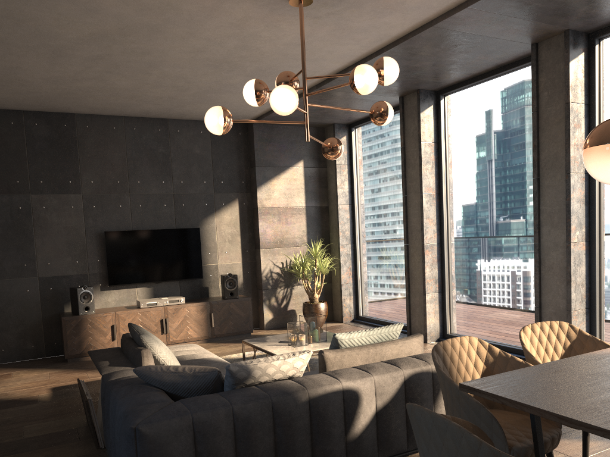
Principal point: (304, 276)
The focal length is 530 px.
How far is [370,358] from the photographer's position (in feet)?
10.7

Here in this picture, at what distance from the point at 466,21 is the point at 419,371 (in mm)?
2846

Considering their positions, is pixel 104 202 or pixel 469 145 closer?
pixel 469 145

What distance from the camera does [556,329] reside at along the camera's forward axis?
297 centimetres

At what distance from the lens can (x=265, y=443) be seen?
8.68 ft

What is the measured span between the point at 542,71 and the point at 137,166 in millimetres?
4956

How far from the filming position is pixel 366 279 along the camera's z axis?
7923mm

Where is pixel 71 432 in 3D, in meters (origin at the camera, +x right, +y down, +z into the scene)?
(-1.74, 1.17, 3.93)

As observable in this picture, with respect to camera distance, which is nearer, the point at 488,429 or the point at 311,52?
the point at 488,429

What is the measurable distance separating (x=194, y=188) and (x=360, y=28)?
3759mm

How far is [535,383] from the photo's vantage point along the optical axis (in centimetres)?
206

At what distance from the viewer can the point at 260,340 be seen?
5.46 metres

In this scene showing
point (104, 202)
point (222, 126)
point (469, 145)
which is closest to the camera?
point (222, 126)

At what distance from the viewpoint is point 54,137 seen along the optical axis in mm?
6549

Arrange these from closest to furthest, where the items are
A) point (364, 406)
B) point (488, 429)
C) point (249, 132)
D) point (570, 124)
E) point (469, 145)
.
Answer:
point (488, 429) → point (364, 406) → point (570, 124) → point (469, 145) → point (249, 132)

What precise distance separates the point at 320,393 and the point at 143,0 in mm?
2921

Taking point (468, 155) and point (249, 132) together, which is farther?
point (249, 132)

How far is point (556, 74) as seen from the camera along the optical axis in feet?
15.1

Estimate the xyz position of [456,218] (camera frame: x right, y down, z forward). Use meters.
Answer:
(1.77, -0.68, 6.18)

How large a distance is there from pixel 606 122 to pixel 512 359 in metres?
1.26

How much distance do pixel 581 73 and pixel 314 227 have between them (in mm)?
4331

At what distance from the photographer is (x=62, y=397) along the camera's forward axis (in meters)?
4.85

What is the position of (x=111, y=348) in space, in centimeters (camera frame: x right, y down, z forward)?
(-150, 56, 408)
